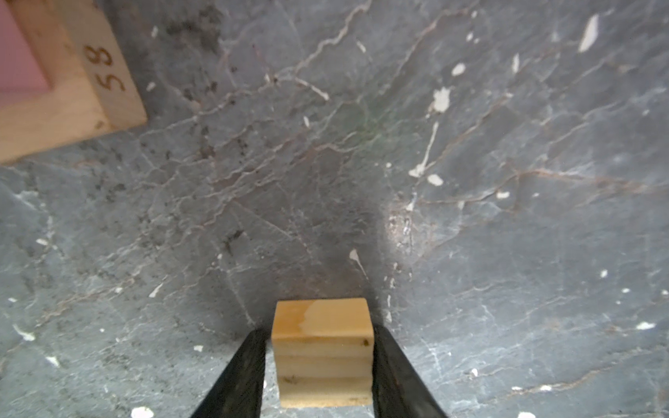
Let me check the distance from the small tan cube seen at (322,353) to the point at (236,123). Roughly is fine.
Looks like 0.07 metres.
Guess how far the point at (524,417) is from the lens. Roughly is fine.
It's 0.12 metres away.
For the point at (583,264) and the point at (236,123), whose distance to the camera is larger?
I'd go with the point at (583,264).
Is the point at (580,348) further back in the scene than the point at (518,170)? Yes or no?
Yes.
Can you tell how far the point at (337,130) is from the camera? Roughly is fine.
The camera is 0.07 metres from the point at (337,130).
Range to the small tan cube seen at (322,353)? Roughly is fine.
It's about 0.08 metres away.
What's the depth to the point at (94,410)? Roughly is fine.
0.10 metres from the camera.
